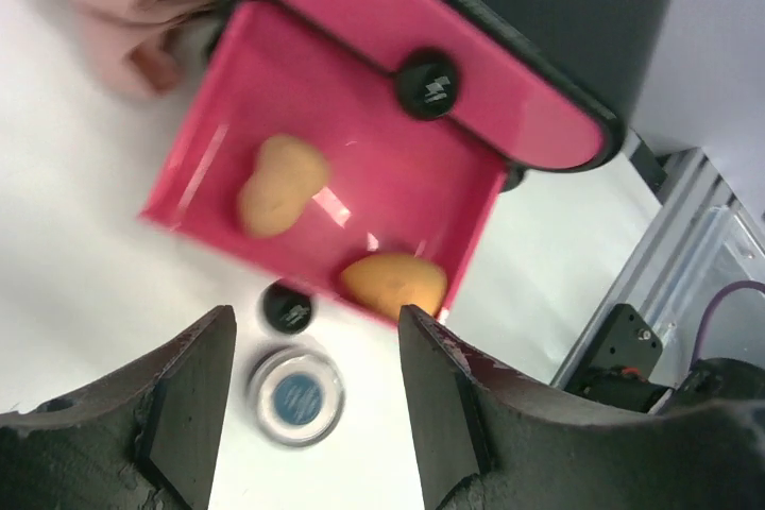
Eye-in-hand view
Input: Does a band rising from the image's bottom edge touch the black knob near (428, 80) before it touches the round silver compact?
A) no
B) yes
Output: A
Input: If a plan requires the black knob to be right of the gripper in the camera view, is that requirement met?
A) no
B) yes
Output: B
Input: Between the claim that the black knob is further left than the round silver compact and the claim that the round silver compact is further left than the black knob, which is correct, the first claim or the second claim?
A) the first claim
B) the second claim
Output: B
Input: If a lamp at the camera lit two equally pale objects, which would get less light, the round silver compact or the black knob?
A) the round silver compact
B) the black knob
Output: A
